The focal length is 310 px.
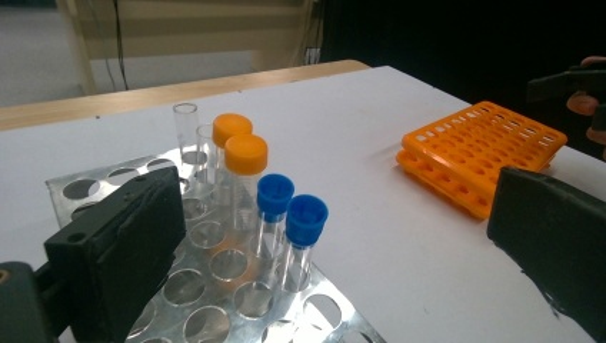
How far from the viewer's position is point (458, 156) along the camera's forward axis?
34.0 centimetres

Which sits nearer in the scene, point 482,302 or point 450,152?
point 482,302

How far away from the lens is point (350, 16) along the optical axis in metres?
1.467

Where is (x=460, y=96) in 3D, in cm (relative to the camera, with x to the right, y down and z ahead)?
(62.5, -29.8, 122.1)

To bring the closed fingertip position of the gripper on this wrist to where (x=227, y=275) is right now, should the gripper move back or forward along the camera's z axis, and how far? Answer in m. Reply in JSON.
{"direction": "forward", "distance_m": 0.044}

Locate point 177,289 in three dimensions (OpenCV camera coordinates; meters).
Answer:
(-0.059, 0.055, 0.145)

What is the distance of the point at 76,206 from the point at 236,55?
267.5cm

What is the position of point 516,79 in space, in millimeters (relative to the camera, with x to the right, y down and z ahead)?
(727, -314, 1045)

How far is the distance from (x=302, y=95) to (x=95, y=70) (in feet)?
4.374

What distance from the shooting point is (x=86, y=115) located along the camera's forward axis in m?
0.412

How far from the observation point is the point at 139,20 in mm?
1370

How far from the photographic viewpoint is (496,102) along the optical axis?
1120 mm

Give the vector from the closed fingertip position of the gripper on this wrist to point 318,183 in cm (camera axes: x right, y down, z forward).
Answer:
(0.7, 1.1, 22.9)

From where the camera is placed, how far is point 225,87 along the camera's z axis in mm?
545

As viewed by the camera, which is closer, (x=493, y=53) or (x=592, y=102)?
(x=592, y=102)

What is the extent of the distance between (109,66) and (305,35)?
1079 millimetres

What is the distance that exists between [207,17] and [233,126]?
5.338ft

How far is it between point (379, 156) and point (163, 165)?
10.78 inches

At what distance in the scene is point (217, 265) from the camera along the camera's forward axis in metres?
0.159

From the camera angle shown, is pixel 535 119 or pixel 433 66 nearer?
pixel 535 119

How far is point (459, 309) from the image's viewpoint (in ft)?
0.799

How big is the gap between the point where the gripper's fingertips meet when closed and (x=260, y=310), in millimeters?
76

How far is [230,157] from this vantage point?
0.146 metres

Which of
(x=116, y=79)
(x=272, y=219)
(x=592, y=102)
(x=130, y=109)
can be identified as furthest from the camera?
(x=116, y=79)

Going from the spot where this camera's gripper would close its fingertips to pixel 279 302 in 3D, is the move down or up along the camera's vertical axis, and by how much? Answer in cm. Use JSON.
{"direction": "down", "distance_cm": 6.1}

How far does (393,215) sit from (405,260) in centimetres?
5.8

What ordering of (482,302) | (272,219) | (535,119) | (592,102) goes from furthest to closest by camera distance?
(535,119)
(592,102)
(482,302)
(272,219)
